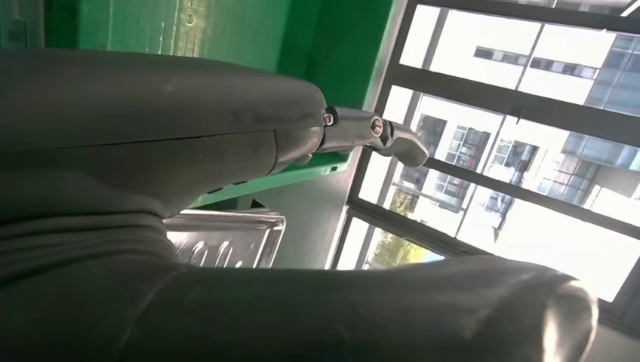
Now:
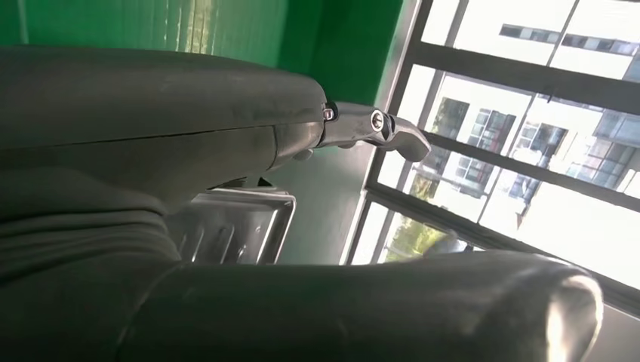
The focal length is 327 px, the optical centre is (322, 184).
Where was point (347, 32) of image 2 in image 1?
[331, 68]
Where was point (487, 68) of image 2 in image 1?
[462, 89]
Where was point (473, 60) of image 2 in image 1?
[449, 82]
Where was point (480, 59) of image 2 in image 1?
[455, 81]
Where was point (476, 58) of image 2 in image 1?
[452, 80]
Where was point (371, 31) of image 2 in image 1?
[353, 68]
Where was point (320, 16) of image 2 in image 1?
[307, 53]
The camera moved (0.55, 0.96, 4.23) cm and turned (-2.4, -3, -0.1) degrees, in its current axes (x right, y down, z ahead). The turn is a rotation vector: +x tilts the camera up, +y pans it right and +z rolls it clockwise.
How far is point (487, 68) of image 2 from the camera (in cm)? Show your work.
In image 1: (462, 89)
Lens distortion: small
With the camera's turn undone = (462, 89) rotated by (2.4, 3, 0.1) degrees = (485, 72)
Disparity in y = 72 - 68 = 4 px, too small to triangulate
Depth by eye: about 196.1 cm
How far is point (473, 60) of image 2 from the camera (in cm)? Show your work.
In image 1: (449, 82)
Lens distortion: small
With the camera's turn undone = (449, 82) rotated by (2.4, 3, 0.1) degrees = (471, 65)
Disparity in y = 65 - 60 = 5 px, too small to triangulate
Depth by eye: about 198.7 cm
